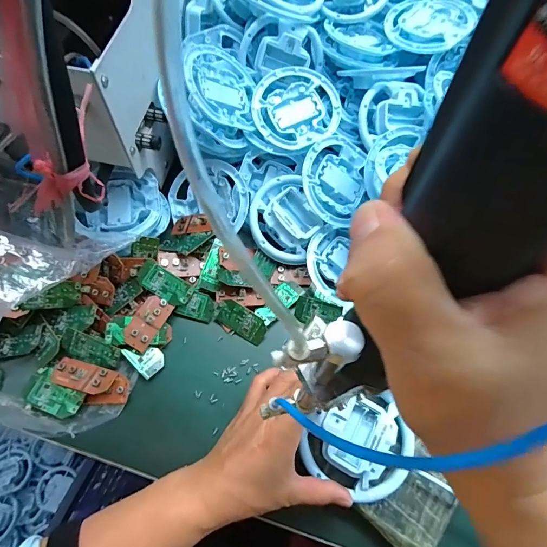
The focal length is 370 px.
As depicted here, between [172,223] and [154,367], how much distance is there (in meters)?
0.174

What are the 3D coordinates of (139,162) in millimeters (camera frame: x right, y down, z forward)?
(-144, -119, 393)

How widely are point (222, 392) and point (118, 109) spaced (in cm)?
28.9

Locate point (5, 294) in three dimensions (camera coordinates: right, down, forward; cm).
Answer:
(-21.0, 1.7, 28.8)

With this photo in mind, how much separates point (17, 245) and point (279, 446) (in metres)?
0.277

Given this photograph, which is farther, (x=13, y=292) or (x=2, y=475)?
(x=2, y=475)

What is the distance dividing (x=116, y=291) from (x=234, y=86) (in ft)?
0.918

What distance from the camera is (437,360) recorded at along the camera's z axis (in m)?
0.093

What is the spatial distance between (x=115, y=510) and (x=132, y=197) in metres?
0.316

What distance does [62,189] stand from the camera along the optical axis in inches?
9.55

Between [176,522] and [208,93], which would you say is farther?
[208,93]

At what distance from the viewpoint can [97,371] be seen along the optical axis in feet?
1.217

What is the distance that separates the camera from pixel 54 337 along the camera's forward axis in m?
0.381

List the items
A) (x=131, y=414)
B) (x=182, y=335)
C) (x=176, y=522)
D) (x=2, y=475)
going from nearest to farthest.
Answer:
1. (x=176, y=522)
2. (x=131, y=414)
3. (x=182, y=335)
4. (x=2, y=475)

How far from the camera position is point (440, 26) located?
451 millimetres

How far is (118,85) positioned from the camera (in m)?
0.326

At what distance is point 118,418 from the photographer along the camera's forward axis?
355 millimetres

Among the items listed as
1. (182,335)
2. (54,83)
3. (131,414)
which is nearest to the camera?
(54,83)

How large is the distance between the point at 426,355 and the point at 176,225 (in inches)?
15.60

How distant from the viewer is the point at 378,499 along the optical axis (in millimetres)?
314

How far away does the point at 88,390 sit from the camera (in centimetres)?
35.9

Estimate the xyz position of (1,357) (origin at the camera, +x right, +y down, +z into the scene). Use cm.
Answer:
(-27.9, 8.6, 37.6)

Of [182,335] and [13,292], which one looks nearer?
[13,292]
